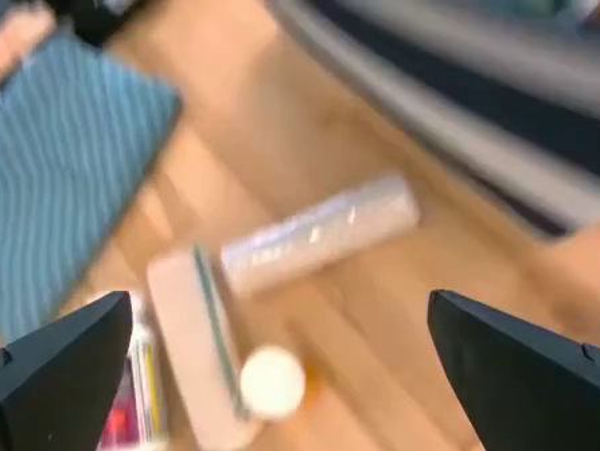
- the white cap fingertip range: 0.207 m
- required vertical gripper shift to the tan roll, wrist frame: down by 0.143 m
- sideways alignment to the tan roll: left by 0.057 m
